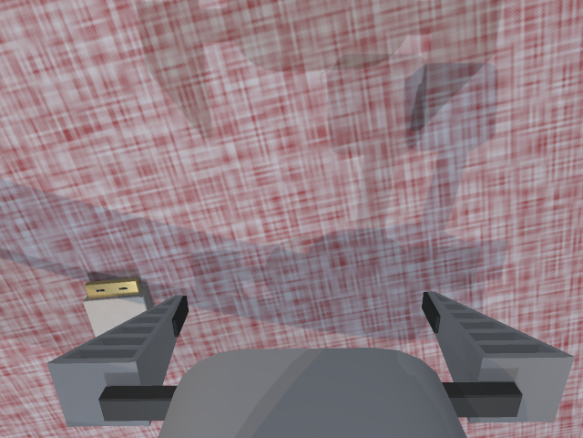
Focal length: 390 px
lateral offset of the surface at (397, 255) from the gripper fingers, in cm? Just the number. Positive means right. 6.0
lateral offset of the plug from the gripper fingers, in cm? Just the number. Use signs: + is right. -11.8
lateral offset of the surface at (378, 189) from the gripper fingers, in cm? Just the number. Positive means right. 4.5
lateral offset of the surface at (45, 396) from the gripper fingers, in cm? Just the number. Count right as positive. -18.9
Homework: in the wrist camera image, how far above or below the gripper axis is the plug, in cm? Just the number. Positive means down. 4.5
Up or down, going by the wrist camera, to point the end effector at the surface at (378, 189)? up
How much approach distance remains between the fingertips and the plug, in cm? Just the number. 6.3
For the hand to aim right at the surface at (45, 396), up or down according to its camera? down
